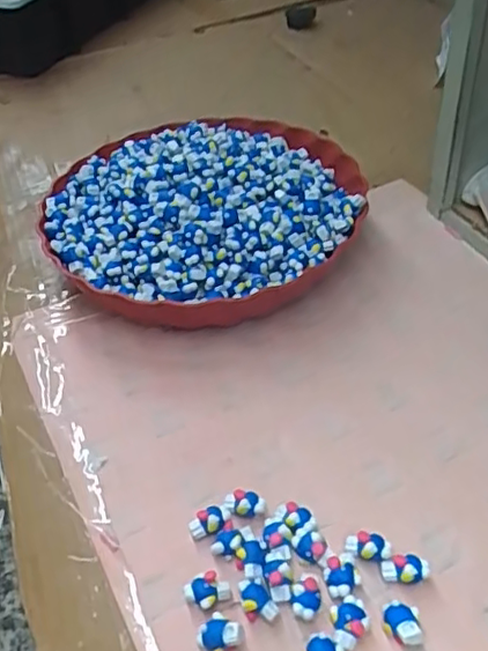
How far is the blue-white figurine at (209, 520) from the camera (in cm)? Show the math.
Endpoints: (189, 530), (230, 512)
True size ≈ 2.3 cm
Size in pixels = √((230 - 189)² + (530 - 512)²) = 45 px
Focal length ≈ 650 px
Distance from the camera = focal length · true size / size in pixels = 650 · 2.3 / 45 = 33.2 cm
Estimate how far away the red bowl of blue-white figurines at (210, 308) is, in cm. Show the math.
Endpoints: (40, 243), (368, 205)
True size ≈ 25.1 cm
Size in pixels = √((368 - 40)² + (243 - 205)²) = 330 px
Distance from the camera = focal length · true size / size in pixels = 650 · 25.1 / 330 = 49.4 cm
